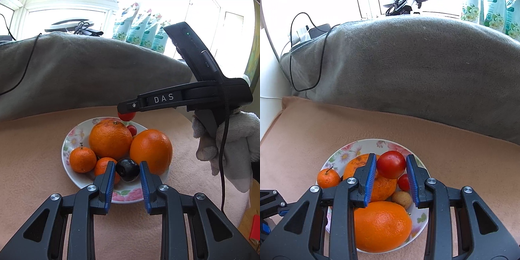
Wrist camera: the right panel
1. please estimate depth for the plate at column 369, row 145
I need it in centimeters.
19.7cm or so.
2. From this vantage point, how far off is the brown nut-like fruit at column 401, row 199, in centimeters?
Its depth is about 13.7cm.
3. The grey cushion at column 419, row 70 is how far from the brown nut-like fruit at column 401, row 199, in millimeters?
They're about 166mm apart.
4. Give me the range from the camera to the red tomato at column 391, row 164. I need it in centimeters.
The camera is 11.5cm from the red tomato at column 391, row 164.
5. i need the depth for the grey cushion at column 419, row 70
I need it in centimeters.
That's 14.2cm.
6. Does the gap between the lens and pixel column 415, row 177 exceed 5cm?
Yes.
